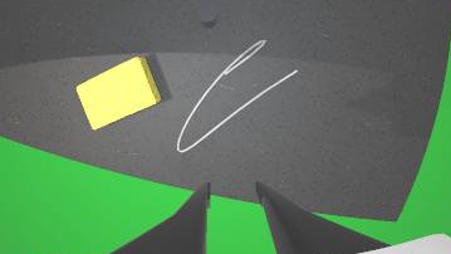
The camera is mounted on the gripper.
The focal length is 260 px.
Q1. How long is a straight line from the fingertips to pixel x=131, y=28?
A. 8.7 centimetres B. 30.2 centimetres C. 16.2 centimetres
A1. B. 30.2 centimetres

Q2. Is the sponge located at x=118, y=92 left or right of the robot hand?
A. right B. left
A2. B. left

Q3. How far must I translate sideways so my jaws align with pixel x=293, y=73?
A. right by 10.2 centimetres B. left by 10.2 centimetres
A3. A. right by 10.2 centimetres

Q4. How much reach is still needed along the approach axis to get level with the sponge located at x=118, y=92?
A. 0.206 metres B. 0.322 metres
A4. A. 0.206 metres

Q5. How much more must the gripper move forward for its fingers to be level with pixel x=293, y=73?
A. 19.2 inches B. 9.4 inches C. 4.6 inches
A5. B. 9.4 inches

